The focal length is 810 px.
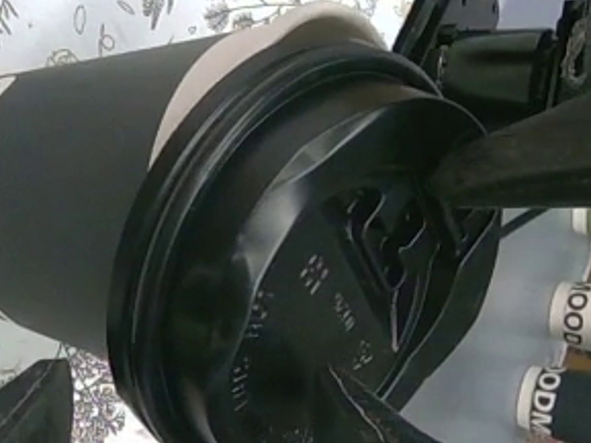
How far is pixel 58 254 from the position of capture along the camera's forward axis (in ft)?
0.49

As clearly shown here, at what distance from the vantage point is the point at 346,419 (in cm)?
11.6

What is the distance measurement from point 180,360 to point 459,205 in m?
0.06

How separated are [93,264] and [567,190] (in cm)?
8.2

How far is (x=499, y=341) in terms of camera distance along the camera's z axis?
706 mm

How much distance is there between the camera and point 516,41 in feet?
1.50

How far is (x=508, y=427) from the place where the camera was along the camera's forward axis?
771 millimetres

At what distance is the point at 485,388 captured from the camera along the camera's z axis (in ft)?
2.25

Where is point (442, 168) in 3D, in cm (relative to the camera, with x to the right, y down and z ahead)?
(2.6, -0.9, 15.0)

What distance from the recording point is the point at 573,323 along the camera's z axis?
834mm

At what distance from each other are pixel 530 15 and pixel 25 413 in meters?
0.61

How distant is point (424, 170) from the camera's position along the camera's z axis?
0.15 meters

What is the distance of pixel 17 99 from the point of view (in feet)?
0.58

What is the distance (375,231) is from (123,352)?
50 mm

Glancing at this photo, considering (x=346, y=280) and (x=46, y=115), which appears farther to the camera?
(x=46, y=115)

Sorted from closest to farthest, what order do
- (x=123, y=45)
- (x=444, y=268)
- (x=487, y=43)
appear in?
(x=444, y=268) → (x=123, y=45) → (x=487, y=43)

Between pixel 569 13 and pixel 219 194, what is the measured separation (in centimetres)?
37.1

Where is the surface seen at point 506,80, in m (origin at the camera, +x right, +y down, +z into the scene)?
(0.112, -0.075, 0.455)

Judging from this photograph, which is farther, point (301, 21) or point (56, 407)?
point (301, 21)

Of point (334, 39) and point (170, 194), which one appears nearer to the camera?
point (170, 194)

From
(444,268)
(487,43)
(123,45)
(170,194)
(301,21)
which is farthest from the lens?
(487,43)

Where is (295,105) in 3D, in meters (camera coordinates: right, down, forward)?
(0.000, -0.019, 0.136)
